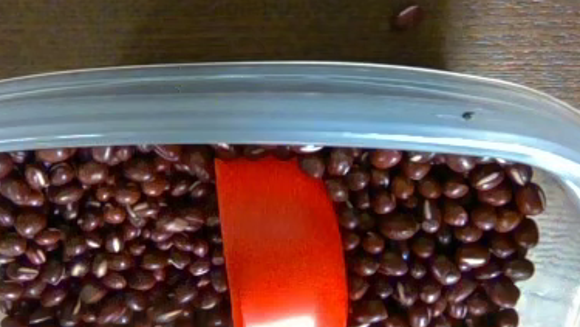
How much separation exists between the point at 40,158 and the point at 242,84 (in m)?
0.058

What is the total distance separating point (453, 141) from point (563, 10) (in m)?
0.089

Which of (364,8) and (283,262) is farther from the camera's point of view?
(364,8)

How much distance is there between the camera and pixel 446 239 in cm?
12.3

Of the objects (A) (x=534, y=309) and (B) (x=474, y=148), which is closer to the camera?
(B) (x=474, y=148)

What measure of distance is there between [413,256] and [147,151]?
0.229 ft

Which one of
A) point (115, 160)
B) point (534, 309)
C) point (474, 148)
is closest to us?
point (474, 148)

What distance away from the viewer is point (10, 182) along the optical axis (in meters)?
0.115

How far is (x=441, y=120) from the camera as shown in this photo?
0.080 metres

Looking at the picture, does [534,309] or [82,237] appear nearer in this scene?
[82,237]

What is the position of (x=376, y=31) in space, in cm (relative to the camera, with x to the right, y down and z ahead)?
(2.4, -3.7, 14.8)

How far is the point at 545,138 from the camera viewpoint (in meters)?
0.082

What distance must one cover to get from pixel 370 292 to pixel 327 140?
0.060 m

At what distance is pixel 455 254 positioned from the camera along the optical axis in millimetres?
123

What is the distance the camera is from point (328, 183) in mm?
120

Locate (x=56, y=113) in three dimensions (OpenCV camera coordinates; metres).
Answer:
(-0.041, -0.009, 0.086)

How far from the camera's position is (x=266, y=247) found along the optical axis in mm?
116

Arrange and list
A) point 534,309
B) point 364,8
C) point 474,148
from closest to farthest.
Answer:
point 474,148 < point 364,8 < point 534,309

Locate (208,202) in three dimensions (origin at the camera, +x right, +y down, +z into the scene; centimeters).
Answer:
(-2.0, 1.0, 12.1)

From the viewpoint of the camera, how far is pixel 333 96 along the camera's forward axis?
0.082m

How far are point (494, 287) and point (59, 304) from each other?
112 millimetres

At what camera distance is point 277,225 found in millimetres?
117
